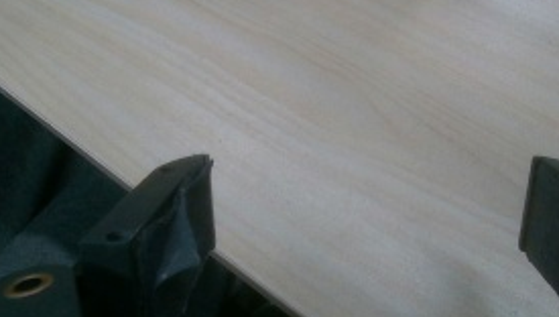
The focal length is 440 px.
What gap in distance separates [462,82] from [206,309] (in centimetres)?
19.1

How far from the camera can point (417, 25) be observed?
16.6cm

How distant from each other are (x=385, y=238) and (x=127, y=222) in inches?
3.11

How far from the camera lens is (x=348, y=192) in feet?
0.445

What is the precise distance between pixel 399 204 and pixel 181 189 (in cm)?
7.3

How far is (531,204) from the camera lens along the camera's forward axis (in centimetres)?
9.1

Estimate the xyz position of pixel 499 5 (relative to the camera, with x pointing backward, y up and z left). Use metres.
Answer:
(-0.166, 0.061, -0.088)

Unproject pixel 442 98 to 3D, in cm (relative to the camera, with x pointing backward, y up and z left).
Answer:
(-14.8, 2.1, -5.7)

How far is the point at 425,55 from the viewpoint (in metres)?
0.158

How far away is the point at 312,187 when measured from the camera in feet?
0.452

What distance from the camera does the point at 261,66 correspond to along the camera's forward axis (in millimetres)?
165

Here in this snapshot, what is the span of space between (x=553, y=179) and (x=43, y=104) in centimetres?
16.4

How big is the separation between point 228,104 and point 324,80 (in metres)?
0.035

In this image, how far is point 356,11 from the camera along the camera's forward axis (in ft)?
0.569

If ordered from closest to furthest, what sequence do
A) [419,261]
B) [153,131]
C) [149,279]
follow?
[149,279], [419,261], [153,131]

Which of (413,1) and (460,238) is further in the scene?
(413,1)

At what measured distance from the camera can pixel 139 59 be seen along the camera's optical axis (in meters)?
0.173

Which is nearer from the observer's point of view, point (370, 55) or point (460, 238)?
point (460, 238)

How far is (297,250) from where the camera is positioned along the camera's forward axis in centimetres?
12.8

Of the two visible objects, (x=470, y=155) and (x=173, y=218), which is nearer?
(x=173, y=218)

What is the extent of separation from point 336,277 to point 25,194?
0.888 feet

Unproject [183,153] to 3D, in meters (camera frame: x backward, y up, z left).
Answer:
(-0.150, 0.002, 0.031)

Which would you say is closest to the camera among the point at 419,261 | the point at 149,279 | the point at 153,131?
the point at 149,279
